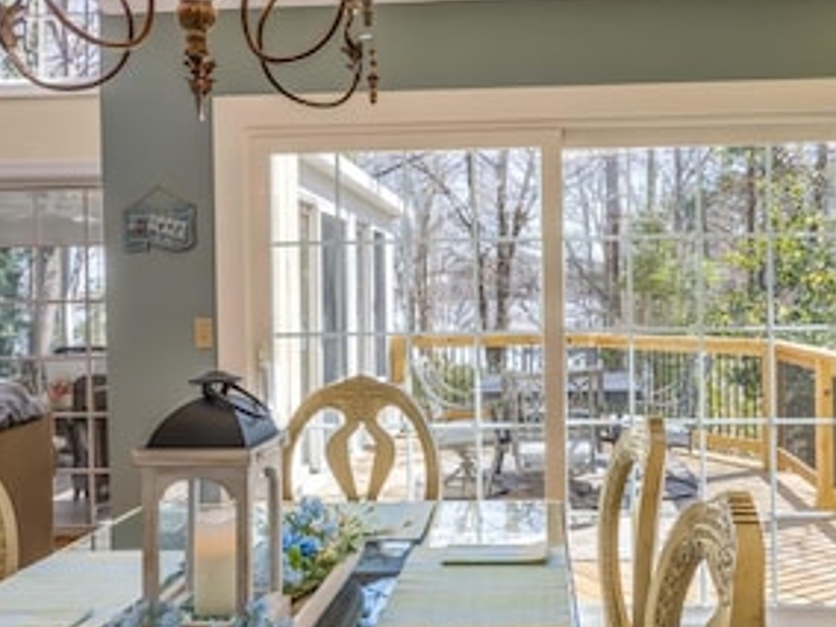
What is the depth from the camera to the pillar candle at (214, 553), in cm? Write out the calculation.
Edge pixels: (214, 506), (214, 618)
True size across the view ≈ 17.1 cm
Size in the image = 618 − 506 = 112 px
Focal length ≈ 920 px
Distance from the camera = focal length × true size / size in the image = 920 × 17.1 / 112 = 140.5 cm
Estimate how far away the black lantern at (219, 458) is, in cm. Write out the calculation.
Edge pixels: (230, 373), (230, 613)
True size across the view ≈ 35.1 cm
Size in the image = 613 − 373 = 240 px
Distance from the camera = focal length × true size / size in the image = 920 × 35.1 / 240 = 134.6 cm
